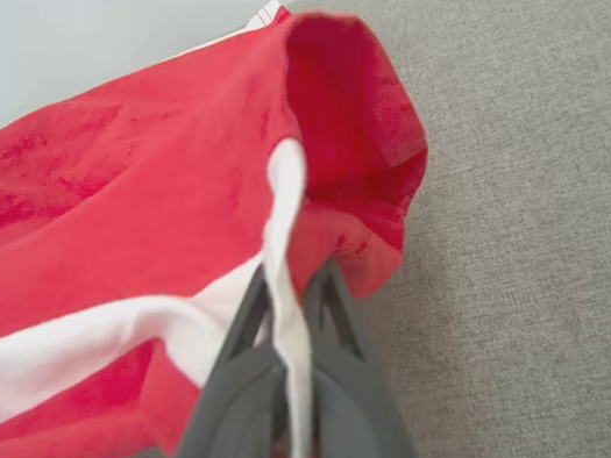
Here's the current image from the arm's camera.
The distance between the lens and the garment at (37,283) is 16.1 centimeters.
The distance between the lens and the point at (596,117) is 18.4 centimeters.
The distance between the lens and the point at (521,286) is 15.9 centimeters.
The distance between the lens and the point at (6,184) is 26.6 centimeters.
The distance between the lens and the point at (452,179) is 19.4 centimeters.
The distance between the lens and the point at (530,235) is 16.8 centimeters.
